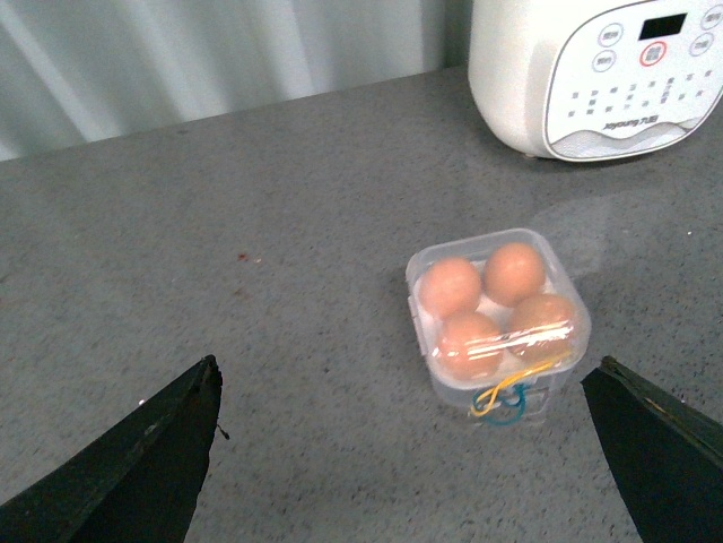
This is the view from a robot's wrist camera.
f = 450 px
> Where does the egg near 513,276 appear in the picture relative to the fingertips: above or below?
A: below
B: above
B
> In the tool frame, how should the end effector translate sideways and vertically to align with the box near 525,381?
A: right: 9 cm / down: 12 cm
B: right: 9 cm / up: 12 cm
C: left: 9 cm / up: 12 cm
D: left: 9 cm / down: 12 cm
A
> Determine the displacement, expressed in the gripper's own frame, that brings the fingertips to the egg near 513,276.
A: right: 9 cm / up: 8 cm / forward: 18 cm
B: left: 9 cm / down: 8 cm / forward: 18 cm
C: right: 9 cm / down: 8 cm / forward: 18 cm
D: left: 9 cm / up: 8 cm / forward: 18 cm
C
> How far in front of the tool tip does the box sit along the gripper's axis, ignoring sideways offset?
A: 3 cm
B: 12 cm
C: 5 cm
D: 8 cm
B
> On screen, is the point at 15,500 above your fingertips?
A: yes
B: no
B
